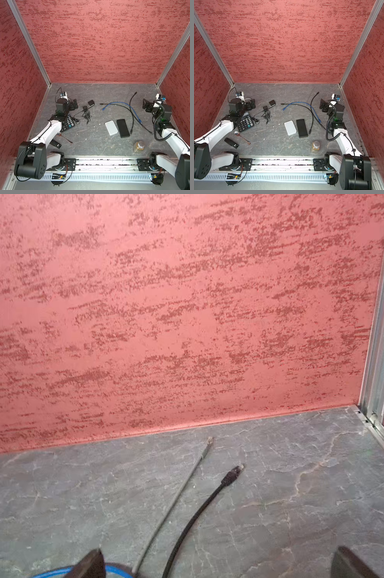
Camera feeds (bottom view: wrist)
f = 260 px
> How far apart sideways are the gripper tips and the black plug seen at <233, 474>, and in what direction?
right 3.2 cm
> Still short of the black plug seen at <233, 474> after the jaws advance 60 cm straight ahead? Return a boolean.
false
